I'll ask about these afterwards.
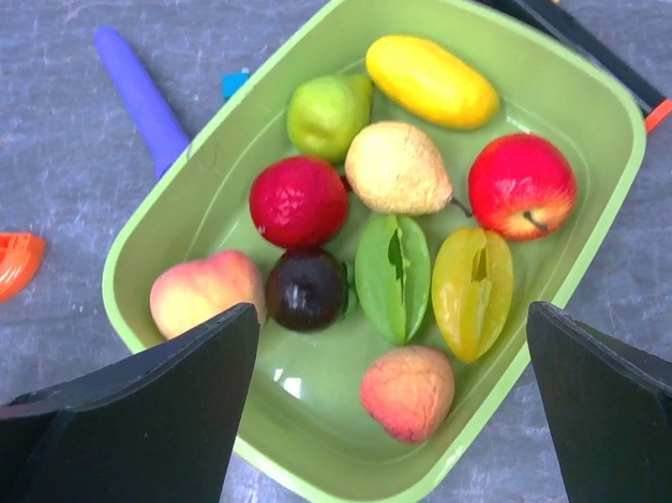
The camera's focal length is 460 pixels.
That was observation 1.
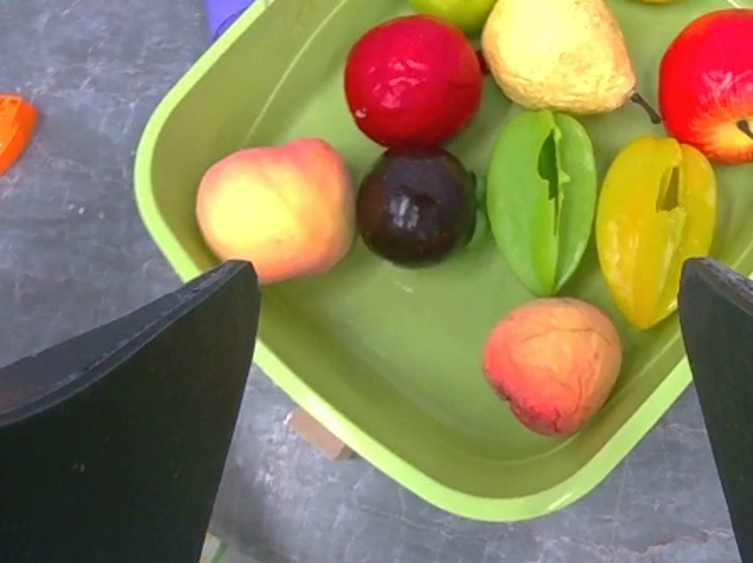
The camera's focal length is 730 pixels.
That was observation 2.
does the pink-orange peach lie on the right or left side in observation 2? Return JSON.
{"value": "right"}
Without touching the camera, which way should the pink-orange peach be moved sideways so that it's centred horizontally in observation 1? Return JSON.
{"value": "right"}
